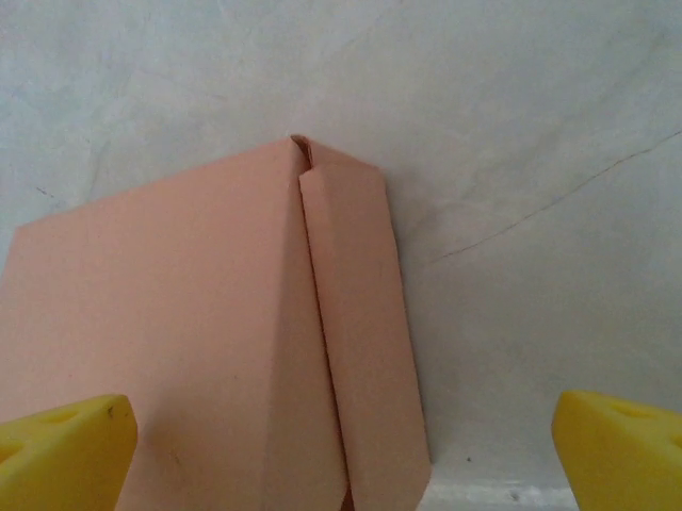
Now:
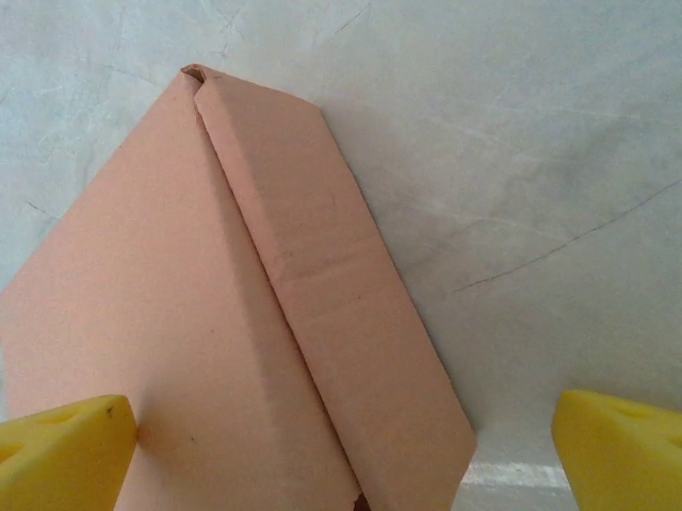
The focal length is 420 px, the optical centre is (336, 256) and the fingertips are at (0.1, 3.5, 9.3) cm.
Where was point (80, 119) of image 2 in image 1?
[97, 112]
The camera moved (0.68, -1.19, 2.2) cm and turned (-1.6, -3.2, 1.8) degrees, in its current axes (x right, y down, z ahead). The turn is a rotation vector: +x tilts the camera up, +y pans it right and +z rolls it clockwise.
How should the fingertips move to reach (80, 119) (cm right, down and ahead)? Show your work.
Same point in image 1: (97, 112)
Lens distortion: small
With the camera's turn undone = (97, 112) rotated by (1.6, 3.2, -1.8) degrees = (121, 110)
Disparity in x = 121 - 80 = 41 px
Pixels from centre = 121 - 336 = -215 px
Depth = (focal length * move right - pixels from centre * move ahead) / disparity = (420 * 0.68 - (-215) * 2.2) / 41 = (285.6 - (-473)) / 41 = 758.6 / 41 = 18.5 cm
Right of the camera = (x - centre x) * depth / focal length = (80 - 336) * 18.5 / 420 = -11.3 cm
Down from the camera = (y - centre y) * depth / focal length = (119 - 256) * 18.5 / 420 = -6.0 cm
Offset = (right, down, depth) - fingertips = (-11.3, -6.0, 18.5) - (0.1, 3.5, 9.3) = (-11.4, -9.5, 9.2) cm
Would closing now pinch that exact spot? no
